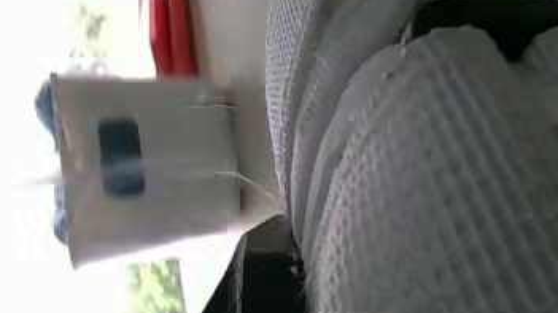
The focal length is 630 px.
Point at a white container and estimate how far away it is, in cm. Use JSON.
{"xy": [147, 145], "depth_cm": 31.6}
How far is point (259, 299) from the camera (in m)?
0.07
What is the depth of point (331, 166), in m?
0.07
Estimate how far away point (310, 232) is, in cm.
7.0
